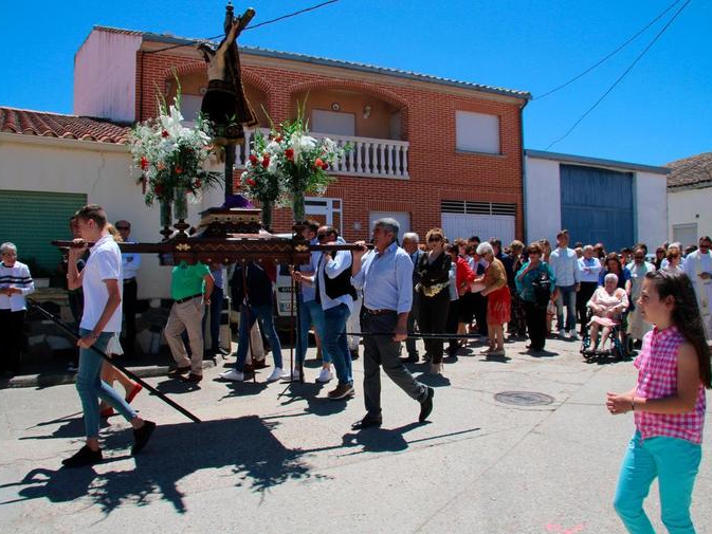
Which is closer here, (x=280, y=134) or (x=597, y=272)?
(x=280, y=134)

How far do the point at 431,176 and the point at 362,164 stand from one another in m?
2.13

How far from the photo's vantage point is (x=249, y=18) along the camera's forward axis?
6056 mm

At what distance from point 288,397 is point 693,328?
16.5 feet

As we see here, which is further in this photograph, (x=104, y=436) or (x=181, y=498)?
(x=104, y=436)

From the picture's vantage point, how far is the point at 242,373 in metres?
8.14

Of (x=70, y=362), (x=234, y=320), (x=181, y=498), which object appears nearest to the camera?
(x=181, y=498)

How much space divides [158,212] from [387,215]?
7301 mm

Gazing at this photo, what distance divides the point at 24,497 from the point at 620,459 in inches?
177

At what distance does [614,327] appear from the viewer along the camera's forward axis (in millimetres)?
9653

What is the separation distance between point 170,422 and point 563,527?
4007mm

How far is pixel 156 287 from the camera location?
11.1m

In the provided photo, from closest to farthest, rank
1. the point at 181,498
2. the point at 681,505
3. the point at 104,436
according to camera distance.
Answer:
the point at 681,505 < the point at 181,498 < the point at 104,436

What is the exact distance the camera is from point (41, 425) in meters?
6.18

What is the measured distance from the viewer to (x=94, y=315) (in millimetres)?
4849

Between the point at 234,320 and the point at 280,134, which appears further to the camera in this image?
the point at 234,320

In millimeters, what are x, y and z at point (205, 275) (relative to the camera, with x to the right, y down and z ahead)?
(-1987, 112, 8002)

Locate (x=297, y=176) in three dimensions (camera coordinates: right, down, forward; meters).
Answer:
(-0.60, -0.94, 6.22)

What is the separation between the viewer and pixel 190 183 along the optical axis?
5.88 metres

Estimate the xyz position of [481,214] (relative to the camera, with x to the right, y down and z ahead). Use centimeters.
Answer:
(385, -162, 1851)

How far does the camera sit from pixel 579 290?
12.9 m

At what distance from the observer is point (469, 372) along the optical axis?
851cm

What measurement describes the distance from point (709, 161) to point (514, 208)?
17913 millimetres
